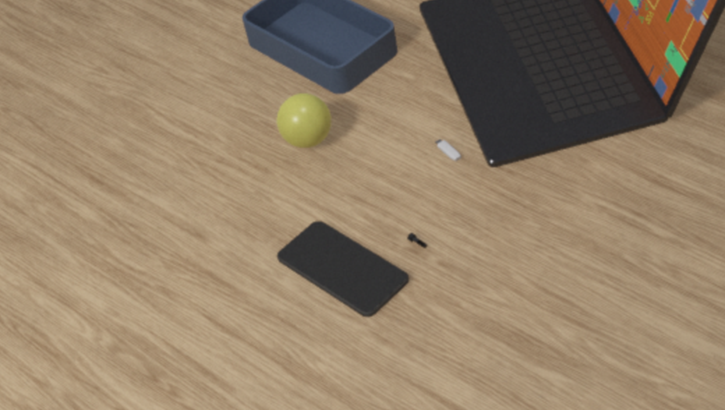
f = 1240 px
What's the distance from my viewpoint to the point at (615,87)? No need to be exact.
Approximately 1.5 m
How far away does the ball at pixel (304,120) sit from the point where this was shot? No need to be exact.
Approximately 1.5 m
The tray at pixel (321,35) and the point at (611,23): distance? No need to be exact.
Approximately 0.4 m
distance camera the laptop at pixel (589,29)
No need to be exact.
Approximately 1.6 m
